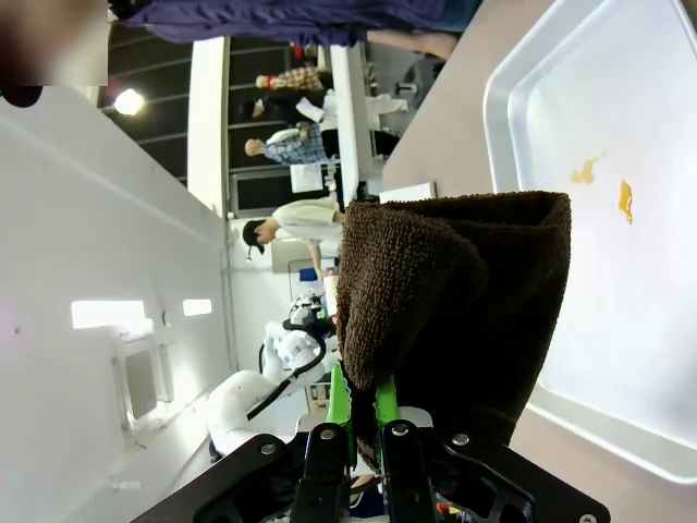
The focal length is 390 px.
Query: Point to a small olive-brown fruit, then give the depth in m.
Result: not in view
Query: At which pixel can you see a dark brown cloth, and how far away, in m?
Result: <457, 294>, 0.11 m
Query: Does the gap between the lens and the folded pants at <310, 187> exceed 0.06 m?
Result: no folded pants visible
